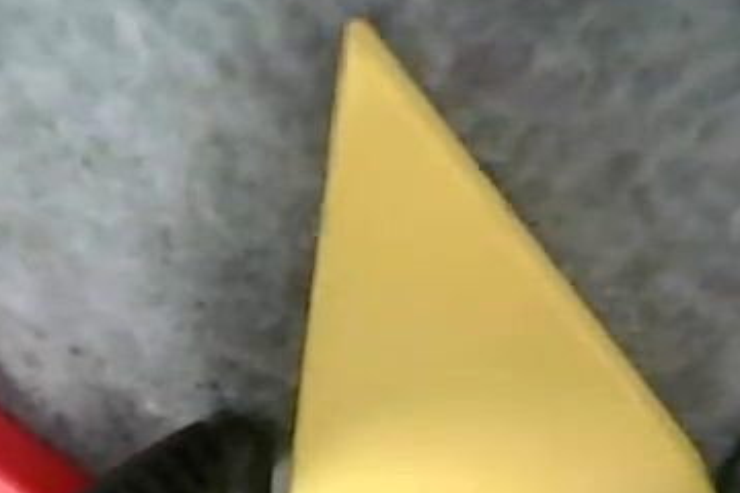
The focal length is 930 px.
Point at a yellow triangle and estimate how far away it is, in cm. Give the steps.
Position in the image: (486, 452)
Opposite edges: (303, 362), (658, 403)
Span in pixels = sqrt((658 - 303)^2 + (403 - 362)^2) = 357 px
Real span: about 4.0 cm
Distance from the camera = focal length * real span / span in pixels = 930 * 4.0 / 357 = 10.4 cm
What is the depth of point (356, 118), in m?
0.089
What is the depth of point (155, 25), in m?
0.089
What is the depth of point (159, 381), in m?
0.111
